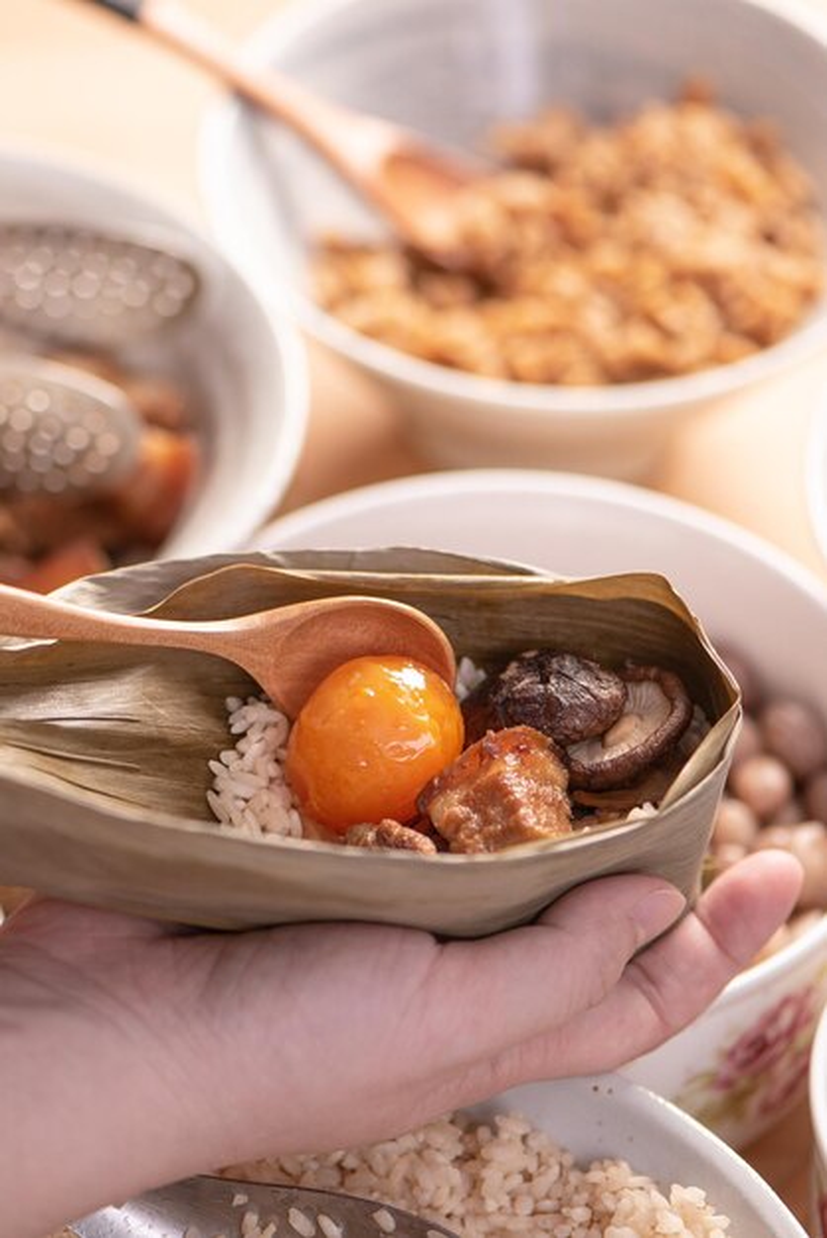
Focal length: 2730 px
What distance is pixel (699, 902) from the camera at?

19.4 in

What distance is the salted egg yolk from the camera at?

17.9 in

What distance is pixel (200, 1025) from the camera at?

17.6 in

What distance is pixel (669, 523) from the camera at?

23.5 in

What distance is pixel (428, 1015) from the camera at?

17.6 in

